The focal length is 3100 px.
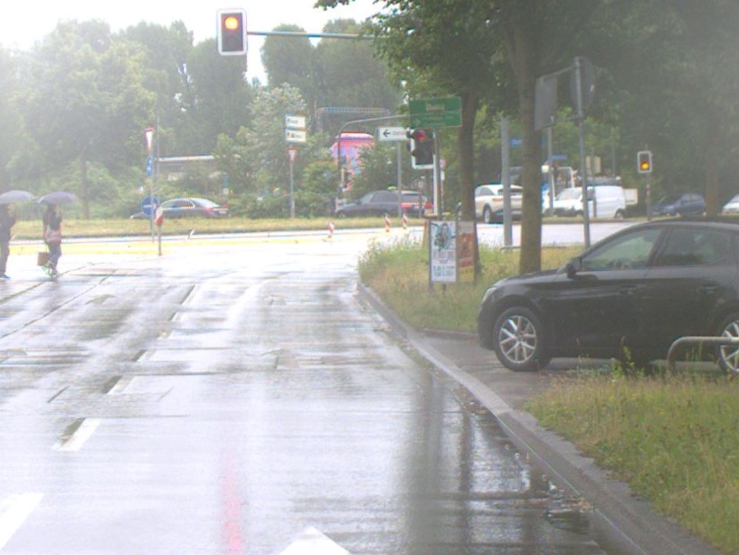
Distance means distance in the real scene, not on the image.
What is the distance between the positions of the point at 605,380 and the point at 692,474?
258 inches

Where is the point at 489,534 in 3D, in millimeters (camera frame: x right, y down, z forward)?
(1703, 3617, 44101)

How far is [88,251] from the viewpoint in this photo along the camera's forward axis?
258ft

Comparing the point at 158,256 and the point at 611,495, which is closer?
the point at 611,495

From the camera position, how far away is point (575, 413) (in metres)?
21.5

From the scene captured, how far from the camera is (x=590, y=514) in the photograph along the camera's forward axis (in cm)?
1681

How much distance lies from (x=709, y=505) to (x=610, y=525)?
1237 millimetres

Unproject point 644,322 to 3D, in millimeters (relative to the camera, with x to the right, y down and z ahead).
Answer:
(1206, 198, 13662)

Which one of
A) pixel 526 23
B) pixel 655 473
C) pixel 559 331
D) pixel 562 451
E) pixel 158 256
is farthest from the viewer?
pixel 158 256

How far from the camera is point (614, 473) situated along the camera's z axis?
17635mm

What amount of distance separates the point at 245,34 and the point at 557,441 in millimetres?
45641

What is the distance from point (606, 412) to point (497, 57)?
81.1 feet

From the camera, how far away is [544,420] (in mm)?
22286

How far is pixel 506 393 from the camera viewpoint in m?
26.4

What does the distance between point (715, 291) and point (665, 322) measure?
26cm

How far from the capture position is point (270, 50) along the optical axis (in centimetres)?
6553

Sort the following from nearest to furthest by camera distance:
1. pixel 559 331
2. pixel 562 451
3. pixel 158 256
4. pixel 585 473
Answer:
pixel 585 473, pixel 562 451, pixel 559 331, pixel 158 256

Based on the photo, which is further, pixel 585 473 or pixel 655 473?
pixel 585 473

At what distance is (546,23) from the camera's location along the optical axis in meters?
37.8

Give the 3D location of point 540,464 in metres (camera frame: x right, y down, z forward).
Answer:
(1.10, 1.19, 19.90)

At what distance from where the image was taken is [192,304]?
78130mm

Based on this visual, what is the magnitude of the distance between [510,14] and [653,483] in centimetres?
2101
